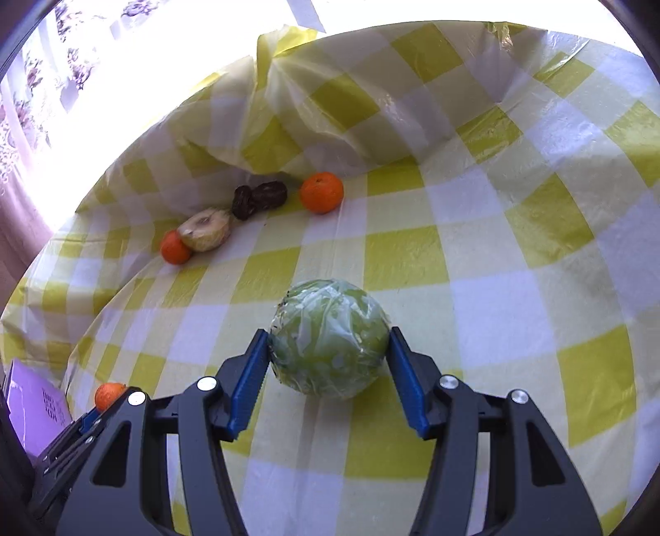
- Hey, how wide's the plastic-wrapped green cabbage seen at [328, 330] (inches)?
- 2.0in.
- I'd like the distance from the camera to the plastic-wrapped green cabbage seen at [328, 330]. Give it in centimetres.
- 9.8cm.
